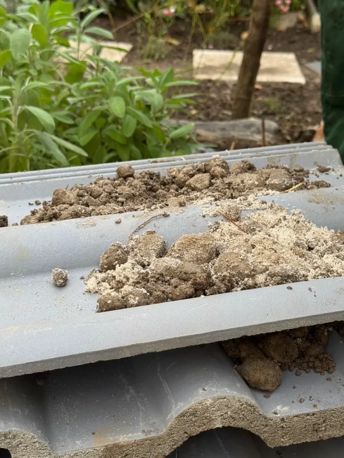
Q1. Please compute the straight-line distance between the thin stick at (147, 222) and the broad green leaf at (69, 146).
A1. It's about 24.7 centimeters.

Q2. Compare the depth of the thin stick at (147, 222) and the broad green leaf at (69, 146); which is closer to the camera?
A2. The thin stick is the nearer one.

